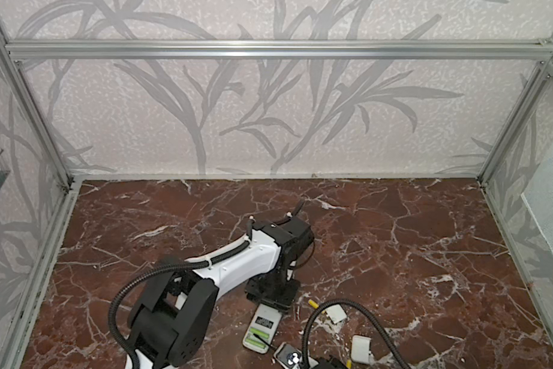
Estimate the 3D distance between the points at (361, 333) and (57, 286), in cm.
70.0
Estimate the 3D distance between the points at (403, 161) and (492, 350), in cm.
55.9
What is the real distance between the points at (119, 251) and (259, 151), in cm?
46.0
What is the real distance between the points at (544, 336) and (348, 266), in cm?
43.6
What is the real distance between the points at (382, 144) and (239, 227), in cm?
45.8
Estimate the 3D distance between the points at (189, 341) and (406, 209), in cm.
79.4
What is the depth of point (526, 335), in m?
0.954
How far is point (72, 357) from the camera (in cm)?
92.8
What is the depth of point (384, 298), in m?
1.009
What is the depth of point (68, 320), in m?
0.972
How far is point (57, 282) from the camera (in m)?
1.039
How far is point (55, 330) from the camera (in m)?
0.957
